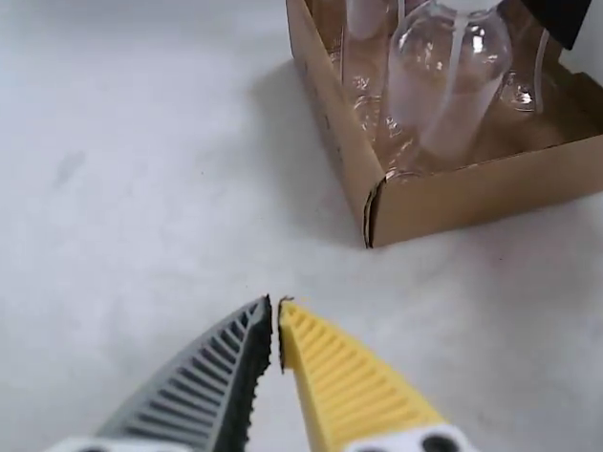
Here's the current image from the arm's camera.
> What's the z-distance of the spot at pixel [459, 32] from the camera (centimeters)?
The spot at pixel [459, 32] lies at roughly 13.9 cm from the camera.
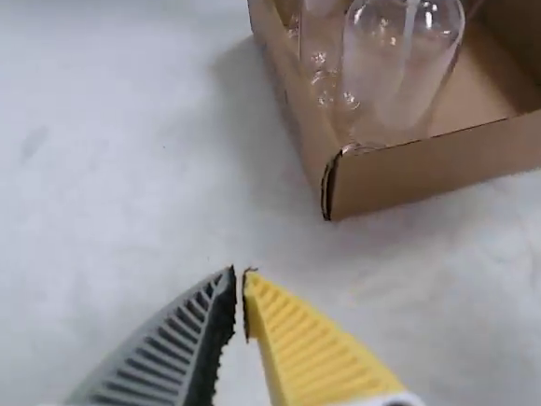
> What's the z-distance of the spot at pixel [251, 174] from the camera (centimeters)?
The spot at pixel [251, 174] lies at roughly 23.8 cm from the camera.
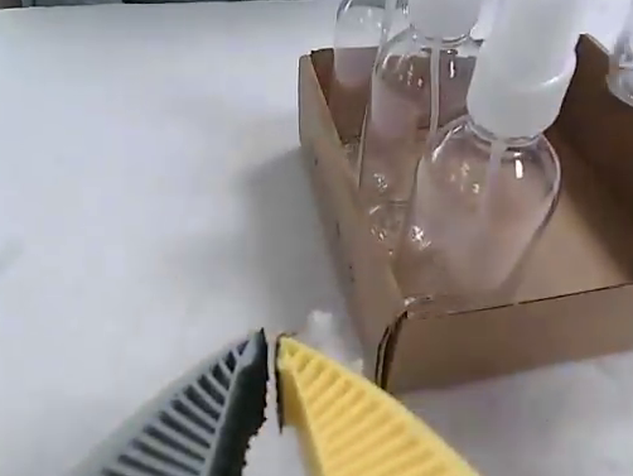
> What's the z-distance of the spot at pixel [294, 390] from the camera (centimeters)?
The spot at pixel [294, 390] lies at roughly 11.5 cm from the camera.
